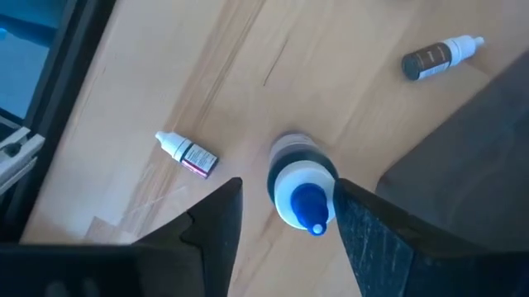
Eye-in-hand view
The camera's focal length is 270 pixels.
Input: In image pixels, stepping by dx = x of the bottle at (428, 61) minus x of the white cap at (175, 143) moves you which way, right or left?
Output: Right.
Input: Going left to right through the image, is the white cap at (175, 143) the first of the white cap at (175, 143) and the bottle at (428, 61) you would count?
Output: Yes.
